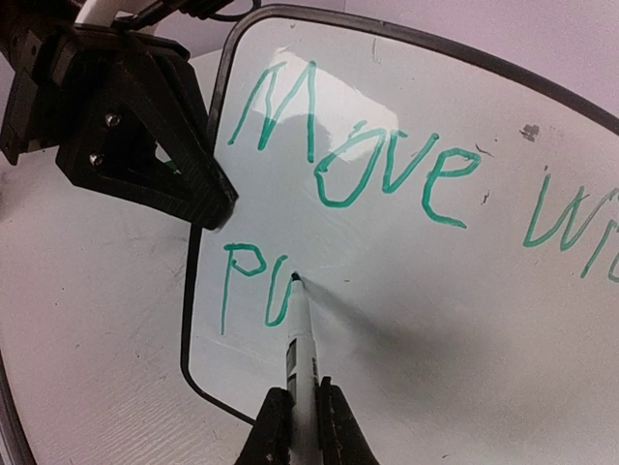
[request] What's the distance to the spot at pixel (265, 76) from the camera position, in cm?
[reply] 11.1 centimetres.
